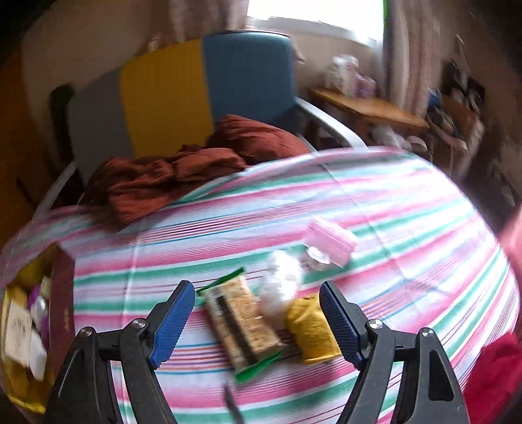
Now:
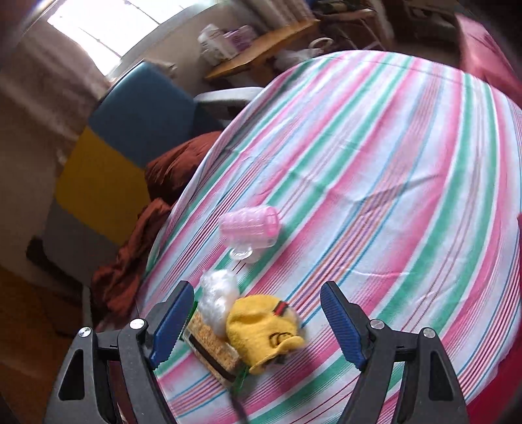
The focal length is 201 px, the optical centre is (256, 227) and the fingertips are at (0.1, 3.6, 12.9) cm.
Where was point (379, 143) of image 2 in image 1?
[430, 252]
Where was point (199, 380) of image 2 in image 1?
[190, 345]
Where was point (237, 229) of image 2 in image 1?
[326, 235]
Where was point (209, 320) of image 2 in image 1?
[269, 295]
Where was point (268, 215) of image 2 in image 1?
[355, 244]
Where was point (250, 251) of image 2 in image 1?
[327, 260]
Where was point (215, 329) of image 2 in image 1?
[269, 307]
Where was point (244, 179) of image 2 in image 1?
[331, 202]
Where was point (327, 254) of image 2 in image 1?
[374, 298]
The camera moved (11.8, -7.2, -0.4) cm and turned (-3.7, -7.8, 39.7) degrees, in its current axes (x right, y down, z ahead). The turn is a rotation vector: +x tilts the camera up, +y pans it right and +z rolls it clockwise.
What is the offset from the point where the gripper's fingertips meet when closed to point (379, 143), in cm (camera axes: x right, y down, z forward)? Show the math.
Match in image 1: (430, 252)
Lens distortion: too large to triangulate
Depth by eye ≈ 19.4 cm
Right of the camera ≈ 14.9 cm
Down from the camera ≈ -10.2 cm
From the fingertips = (right, down, depth) - fingertips = (14.9, -10.2, 19.4) - (0.1, 3.6, 12.9) = (14.8, -13.8, 6.5) cm
Is that point where the fingertips would close? no
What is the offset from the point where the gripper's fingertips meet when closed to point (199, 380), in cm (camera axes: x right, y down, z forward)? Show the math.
Match in image 1: (190, 345)
Lens distortion: too large to triangulate
Depth by eye ≈ 19.4 cm
Right of the camera ≈ -7.3 cm
Down from the camera ≈ 19.5 cm
From the fingertips = (right, down, depth) - fingertips = (-7.3, 19.5, 19.4) - (0.1, 3.6, 12.9) = (-7.4, 15.9, 6.5) cm
Is that point where the fingertips would close? no
